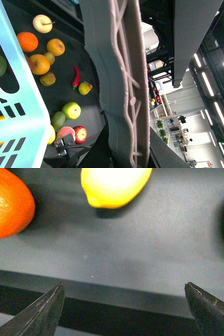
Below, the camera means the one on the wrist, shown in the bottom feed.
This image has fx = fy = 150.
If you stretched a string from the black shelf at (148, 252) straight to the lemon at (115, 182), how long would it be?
98 millimetres
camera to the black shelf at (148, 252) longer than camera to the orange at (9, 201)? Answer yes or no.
yes
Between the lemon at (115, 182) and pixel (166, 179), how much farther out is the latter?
45 millimetres
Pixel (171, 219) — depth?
189 millimetres
